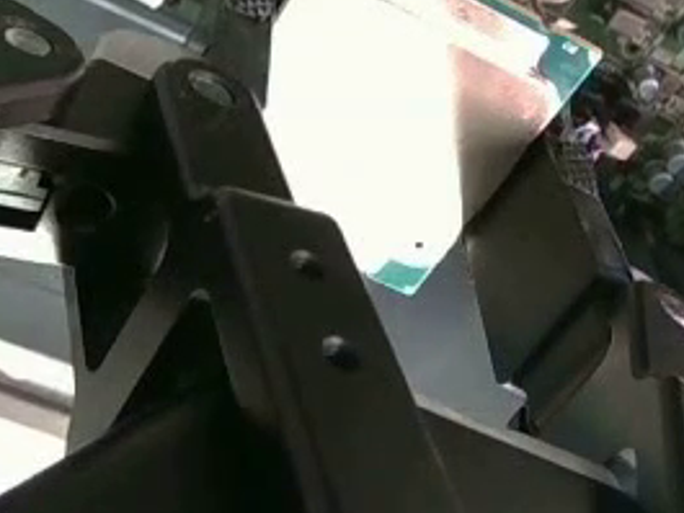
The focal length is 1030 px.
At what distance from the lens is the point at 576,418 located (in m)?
0.120

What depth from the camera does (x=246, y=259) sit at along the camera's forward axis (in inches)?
3.47

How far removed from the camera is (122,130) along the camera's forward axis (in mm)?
113

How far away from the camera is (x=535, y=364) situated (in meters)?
0.136

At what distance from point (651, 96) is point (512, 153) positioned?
0.178 m

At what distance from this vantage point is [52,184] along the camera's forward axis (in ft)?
0.365

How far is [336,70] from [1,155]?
5.3 centimetres

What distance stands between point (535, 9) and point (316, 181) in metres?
0.172

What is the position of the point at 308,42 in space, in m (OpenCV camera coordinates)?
(-0.005, -0.030, 0.142)

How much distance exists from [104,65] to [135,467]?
0.057 m

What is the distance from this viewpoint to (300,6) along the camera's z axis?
14.0 centimetres

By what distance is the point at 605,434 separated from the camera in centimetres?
11.3

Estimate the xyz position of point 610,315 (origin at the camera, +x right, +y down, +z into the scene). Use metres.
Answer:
(0.033, 0.007, 0.128)

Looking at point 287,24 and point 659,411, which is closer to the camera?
point 659,411

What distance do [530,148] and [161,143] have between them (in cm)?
6.6

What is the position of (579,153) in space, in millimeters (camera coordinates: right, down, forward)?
(36, -16, 154)

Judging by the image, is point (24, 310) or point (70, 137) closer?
point (70, 137)

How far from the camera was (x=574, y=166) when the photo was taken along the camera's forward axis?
150 millimetres

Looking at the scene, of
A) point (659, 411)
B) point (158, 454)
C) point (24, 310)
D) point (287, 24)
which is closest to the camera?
point (158, 454)

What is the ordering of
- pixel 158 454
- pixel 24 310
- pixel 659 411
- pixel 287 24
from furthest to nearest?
pixel 24 310
pixel 287 24
pixel 659 411
pixel 158 454

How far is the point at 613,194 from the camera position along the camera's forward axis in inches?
13.61

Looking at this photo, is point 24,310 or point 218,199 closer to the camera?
point 218,199

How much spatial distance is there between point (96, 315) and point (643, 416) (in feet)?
0.196
